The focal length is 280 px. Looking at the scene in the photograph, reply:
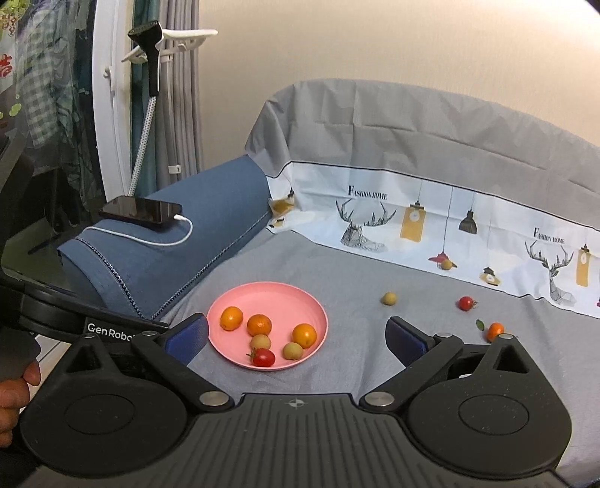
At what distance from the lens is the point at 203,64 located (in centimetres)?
96.3

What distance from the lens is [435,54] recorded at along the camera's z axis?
643 millimetres

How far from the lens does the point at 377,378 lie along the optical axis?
0.378m

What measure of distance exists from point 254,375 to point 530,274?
0.736 m

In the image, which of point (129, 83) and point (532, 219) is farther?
point (129, 83)

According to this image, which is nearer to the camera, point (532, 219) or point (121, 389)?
point (121, 389)

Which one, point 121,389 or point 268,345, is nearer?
point 121,389

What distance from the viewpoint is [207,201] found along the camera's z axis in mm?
571

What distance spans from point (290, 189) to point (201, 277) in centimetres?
37.5

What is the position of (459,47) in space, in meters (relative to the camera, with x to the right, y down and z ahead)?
(0.512, -0.646, 0.598)

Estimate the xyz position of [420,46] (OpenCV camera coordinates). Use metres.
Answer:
(0.388, -0.650, 0.651)

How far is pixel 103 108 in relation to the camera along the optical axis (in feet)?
2.766

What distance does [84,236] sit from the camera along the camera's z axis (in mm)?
373

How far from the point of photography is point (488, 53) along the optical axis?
56.3cm

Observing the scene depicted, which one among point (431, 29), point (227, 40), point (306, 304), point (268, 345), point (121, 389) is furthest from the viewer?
point (227, 40)

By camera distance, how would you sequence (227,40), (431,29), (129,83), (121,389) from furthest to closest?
1. (227,40)
2. (129,83)
3. (431,29)
4. (121,389)

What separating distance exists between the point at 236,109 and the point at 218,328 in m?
0.917

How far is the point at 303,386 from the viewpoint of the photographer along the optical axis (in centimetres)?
36.6

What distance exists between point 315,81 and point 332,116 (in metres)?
0.139

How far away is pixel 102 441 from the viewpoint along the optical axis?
35 millimetres

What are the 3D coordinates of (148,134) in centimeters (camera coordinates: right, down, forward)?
(-48.7, -38.1, 76.5)

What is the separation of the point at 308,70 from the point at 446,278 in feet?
2.624

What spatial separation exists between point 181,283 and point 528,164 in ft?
3.160
